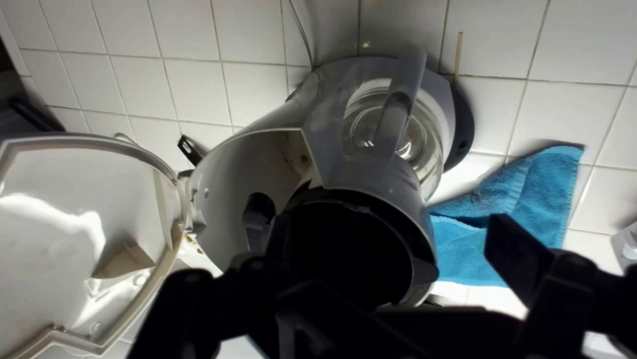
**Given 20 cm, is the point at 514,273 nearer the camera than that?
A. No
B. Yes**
B

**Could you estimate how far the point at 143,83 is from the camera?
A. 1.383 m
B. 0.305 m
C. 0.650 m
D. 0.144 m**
C

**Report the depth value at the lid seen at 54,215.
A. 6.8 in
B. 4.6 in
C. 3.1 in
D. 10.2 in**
D

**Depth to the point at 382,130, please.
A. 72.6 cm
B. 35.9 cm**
B

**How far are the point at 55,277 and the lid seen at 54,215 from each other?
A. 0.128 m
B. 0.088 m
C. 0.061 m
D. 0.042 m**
C

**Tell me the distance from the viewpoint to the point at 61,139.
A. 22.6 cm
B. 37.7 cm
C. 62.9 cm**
A

